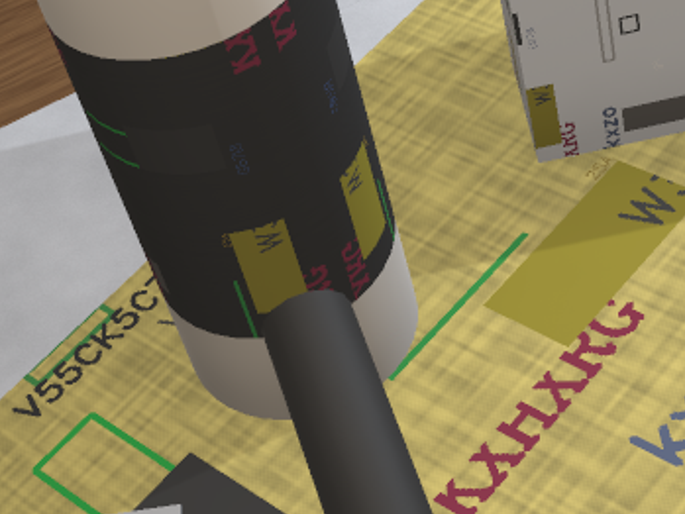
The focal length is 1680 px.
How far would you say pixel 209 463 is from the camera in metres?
0.518

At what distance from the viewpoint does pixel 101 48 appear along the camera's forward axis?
1.370 feet

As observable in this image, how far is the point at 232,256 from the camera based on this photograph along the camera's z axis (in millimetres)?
468

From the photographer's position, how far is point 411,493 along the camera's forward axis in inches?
14.11

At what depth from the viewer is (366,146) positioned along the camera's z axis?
47.9cm

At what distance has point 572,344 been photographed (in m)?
0.521

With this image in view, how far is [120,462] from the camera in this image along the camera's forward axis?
0.525 meters

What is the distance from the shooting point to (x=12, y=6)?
1787 millimetres
